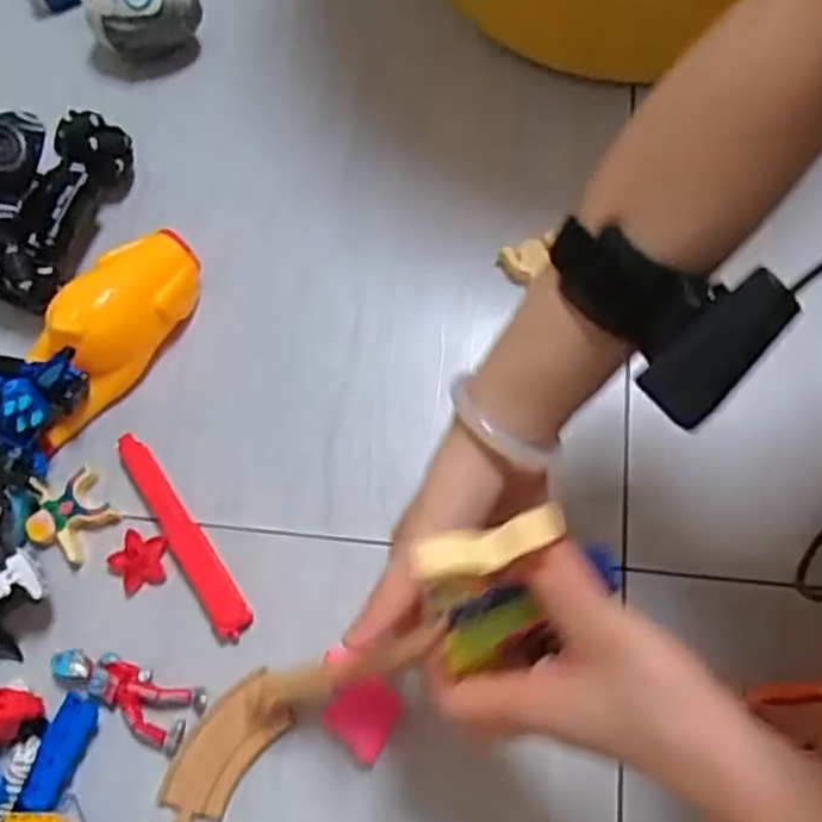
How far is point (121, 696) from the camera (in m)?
0.505
